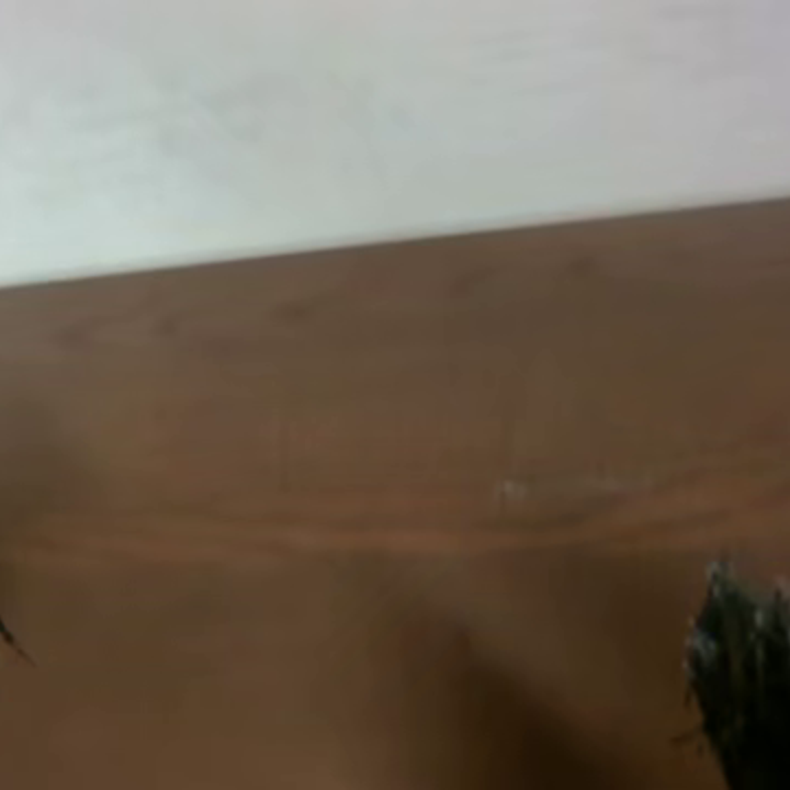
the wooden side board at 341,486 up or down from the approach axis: down
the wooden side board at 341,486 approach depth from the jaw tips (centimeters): 27.7
